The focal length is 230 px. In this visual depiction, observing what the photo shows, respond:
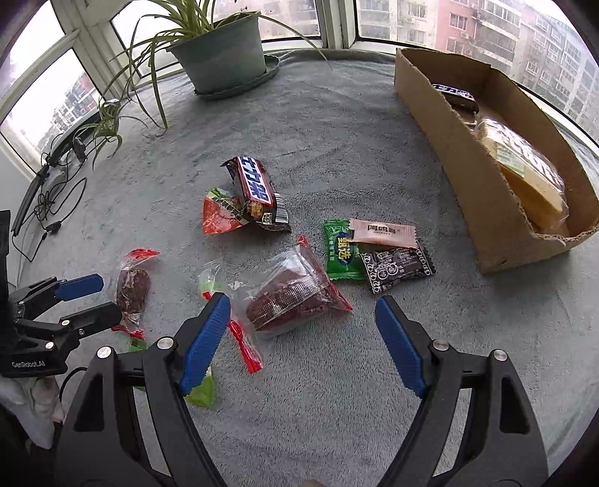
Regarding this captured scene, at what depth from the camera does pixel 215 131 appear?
249mm

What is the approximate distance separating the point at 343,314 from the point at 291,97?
0.255 metres

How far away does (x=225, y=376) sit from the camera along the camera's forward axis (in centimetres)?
12.8

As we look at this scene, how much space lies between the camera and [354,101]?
23.2 centimetres

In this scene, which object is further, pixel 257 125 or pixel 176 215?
pixel 257 125

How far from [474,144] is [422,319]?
0.390 ft

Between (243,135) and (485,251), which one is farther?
(243,135)

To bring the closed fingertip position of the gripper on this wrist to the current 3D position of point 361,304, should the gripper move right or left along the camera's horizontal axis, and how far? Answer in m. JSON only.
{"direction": "right", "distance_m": 0.037}

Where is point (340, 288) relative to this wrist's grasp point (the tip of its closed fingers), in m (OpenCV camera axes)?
(0.025, -0.003, 0.016)

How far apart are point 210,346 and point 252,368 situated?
4.3cm

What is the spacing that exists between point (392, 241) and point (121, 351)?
9.74 inches

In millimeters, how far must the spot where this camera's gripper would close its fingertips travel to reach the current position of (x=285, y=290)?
16

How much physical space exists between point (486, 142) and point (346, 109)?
154 millimetres

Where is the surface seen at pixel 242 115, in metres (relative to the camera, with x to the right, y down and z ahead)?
(-0.073, -0.151, 0.254)

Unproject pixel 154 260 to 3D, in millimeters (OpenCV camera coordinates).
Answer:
(-133, 21, 180)

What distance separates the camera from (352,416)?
10.6 centimetres

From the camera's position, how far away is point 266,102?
0.847 ft

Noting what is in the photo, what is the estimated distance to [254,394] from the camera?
121 mm

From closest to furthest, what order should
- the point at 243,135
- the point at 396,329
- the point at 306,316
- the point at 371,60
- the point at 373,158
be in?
the point at 396,329 < the point at 306,316 < the point at 373,158 < the point at 243,135 < the point at 371,60

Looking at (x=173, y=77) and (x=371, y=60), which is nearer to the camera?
(x=371, y=60)

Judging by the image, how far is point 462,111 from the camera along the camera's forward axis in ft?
0.646

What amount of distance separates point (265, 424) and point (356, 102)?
315mm

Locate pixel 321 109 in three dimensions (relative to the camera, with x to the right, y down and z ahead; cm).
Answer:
(2.3, -14.4, 23.3)

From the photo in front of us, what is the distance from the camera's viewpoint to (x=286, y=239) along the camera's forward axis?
0.548ft

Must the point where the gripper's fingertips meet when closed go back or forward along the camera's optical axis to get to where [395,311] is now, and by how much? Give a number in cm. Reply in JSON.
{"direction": "back", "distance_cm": 3.7}

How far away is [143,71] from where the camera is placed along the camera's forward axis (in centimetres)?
47.7

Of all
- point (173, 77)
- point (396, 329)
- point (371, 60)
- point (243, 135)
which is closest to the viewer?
point (396, 329)
